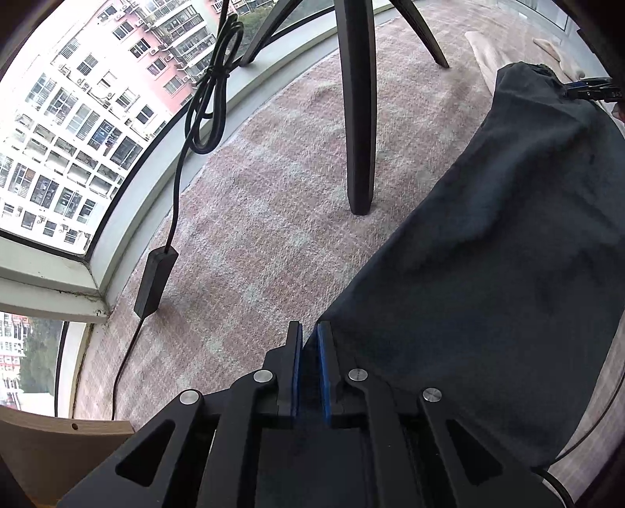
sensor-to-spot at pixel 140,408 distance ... 165 millimetres.
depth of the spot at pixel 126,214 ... 189 millimetres.
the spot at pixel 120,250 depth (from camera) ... 190 millimetres.
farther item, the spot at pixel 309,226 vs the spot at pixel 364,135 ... The spot at pixel 309,226.
